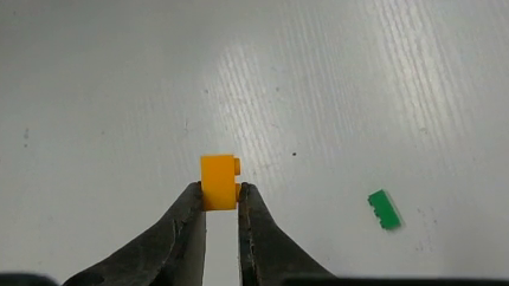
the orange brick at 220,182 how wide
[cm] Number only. 1.1
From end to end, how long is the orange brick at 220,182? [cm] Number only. 1.6
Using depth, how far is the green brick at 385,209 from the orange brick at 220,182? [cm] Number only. 19.0
